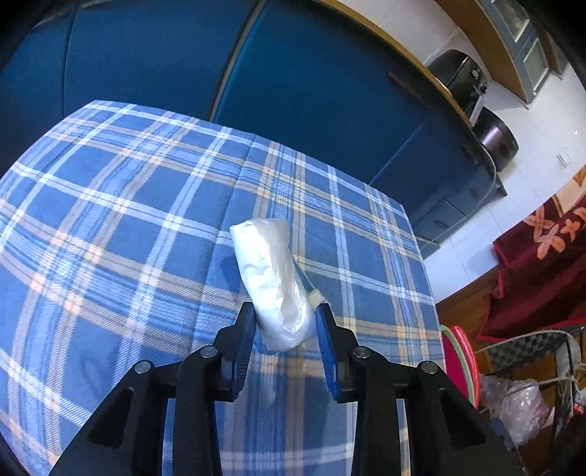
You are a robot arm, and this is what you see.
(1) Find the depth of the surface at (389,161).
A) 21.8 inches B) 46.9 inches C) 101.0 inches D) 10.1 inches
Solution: A) 21.8 inches
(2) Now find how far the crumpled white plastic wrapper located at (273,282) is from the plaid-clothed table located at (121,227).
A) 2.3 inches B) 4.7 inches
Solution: B) 4.7 inches
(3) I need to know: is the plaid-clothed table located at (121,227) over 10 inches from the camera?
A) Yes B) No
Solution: B) No
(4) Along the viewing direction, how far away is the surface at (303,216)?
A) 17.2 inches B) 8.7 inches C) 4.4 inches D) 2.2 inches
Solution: B) 8.7 inches
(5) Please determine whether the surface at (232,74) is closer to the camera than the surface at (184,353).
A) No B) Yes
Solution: A) No
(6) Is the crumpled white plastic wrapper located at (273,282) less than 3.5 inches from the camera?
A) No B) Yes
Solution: A) No
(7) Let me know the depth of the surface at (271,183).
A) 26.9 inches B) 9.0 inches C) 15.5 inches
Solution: B) 9.0 inches
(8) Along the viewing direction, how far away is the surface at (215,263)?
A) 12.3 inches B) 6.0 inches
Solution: B) 6.0 inches
